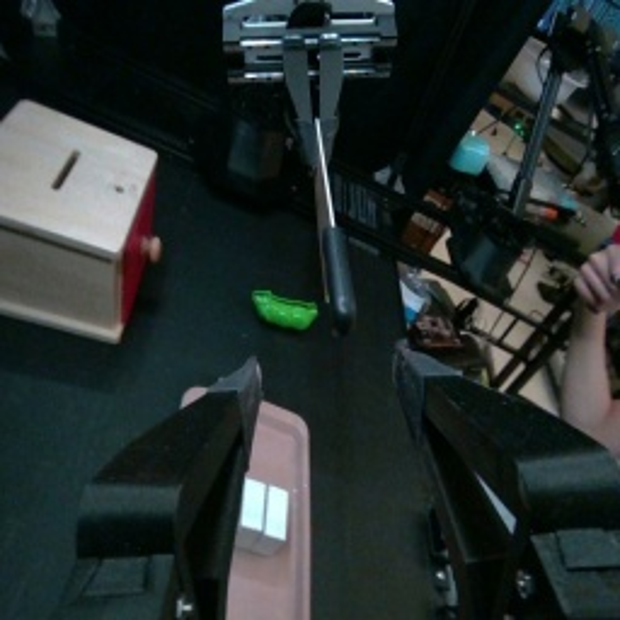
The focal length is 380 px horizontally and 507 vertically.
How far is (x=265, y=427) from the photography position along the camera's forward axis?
448 mm

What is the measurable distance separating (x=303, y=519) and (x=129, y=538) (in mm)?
358

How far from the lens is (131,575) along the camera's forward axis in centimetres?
6.8

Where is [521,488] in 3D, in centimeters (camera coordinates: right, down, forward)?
(4.0, 2.5, 7.1)

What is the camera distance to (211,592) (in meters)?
0.10

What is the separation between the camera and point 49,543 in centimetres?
31.6

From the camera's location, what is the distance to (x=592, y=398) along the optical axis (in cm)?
74.0

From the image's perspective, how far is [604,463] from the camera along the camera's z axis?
7.3cm

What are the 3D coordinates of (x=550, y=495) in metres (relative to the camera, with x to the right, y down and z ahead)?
(0.046, 0.026, 0.071)

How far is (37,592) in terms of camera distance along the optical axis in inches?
11.70

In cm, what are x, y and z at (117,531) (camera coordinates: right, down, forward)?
(-3.5, 3.0, 6.9)

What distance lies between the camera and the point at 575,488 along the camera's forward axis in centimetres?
7.2

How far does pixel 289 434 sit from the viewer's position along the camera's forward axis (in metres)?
0.46
